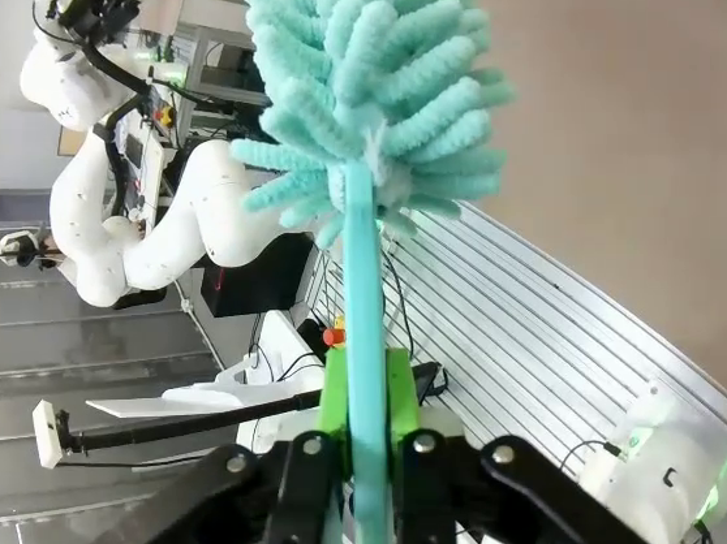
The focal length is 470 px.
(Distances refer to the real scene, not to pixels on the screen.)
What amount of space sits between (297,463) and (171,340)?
397.8cm

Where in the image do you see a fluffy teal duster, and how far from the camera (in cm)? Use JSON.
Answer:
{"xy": [362, 91], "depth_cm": 13.2}

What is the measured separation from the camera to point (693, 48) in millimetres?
391

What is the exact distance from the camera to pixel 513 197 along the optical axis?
23.91 inches

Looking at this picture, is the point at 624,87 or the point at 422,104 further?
the point at 624,87

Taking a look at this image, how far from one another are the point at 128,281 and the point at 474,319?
27.50 inches

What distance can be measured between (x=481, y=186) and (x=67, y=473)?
3.07m

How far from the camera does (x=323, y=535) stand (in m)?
0.08

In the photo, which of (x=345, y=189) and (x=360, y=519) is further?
(x=345, y=189)

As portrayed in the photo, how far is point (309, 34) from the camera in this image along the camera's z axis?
0.458 ft

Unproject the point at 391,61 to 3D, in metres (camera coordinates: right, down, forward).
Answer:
(0.009, -0.065, 0.134)

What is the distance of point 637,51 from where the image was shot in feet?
1.46

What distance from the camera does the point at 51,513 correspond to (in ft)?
6.55

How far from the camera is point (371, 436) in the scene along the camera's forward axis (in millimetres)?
112

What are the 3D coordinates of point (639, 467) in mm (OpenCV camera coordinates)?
(339, 241, 473)

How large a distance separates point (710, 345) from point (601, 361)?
9.67 inches

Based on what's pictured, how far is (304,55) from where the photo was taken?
13.7 cm

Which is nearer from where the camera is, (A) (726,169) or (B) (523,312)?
(A) (726,169)
